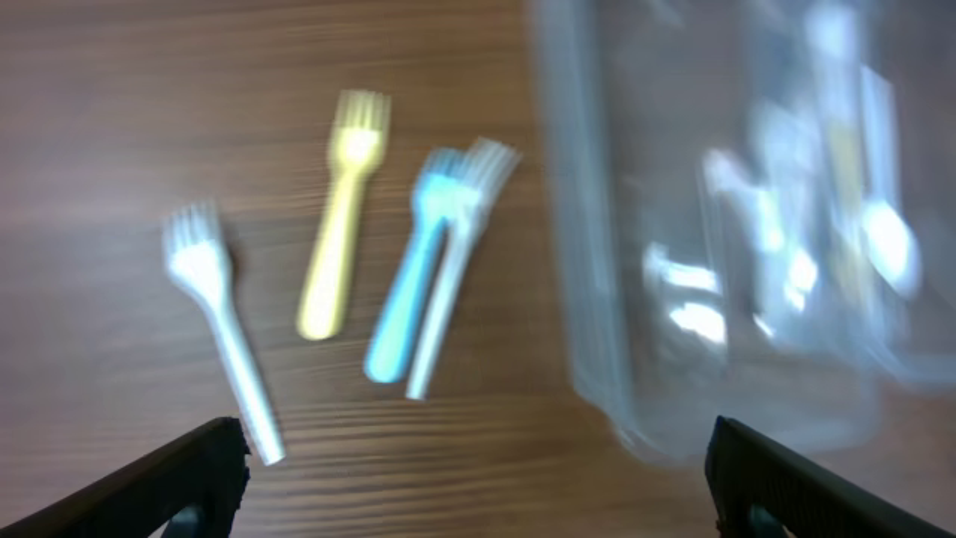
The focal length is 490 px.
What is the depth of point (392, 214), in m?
0.319
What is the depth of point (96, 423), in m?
0.285
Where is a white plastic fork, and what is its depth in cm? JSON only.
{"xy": [493, 159], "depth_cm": 33.0}
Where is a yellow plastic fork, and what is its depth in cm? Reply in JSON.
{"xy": [360, 132], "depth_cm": 31.8}
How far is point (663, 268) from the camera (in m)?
0.334
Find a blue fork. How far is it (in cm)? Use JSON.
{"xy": [390, 350], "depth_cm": 30.3}
